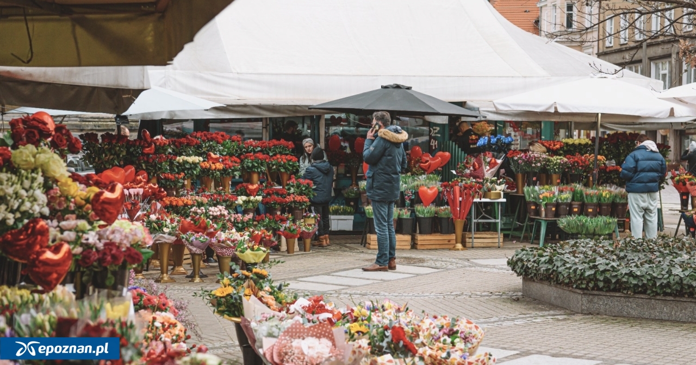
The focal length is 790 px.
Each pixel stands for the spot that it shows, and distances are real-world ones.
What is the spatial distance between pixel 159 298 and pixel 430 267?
6596mm

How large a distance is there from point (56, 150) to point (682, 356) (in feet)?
16.1

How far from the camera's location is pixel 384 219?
1026 centimetres

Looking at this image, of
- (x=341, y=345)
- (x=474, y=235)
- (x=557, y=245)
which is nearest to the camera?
(x=341, y=345)

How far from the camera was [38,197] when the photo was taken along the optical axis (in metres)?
3.13

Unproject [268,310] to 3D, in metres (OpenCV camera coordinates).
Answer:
(-0.49, 0.79, 4.87)

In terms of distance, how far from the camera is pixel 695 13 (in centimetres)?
817

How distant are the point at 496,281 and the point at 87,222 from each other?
24.2ft

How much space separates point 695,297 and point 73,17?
19.7 ft

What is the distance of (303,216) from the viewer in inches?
523

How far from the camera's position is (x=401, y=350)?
13.9ft

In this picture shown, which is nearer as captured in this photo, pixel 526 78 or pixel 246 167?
pixel 246 167

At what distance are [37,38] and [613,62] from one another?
154ft

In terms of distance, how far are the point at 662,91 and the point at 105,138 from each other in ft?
34.1

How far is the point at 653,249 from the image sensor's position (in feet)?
28.7

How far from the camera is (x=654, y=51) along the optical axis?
41.8 m

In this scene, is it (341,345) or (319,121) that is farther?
(319,121)

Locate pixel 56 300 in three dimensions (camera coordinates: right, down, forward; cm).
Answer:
(-109, 44, 294)

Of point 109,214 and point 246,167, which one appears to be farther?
point 246,167

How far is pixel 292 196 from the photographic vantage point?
12.8 meters

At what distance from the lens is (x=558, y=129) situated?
17.5 metres

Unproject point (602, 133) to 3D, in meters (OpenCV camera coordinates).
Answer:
(13.11, -2.52, 40.66)

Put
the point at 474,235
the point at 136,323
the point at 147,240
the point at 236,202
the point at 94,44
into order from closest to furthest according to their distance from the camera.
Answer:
the point at 136,323
the point at 147,240
the point at 94,44
the point at 236,202
the point at 474,235
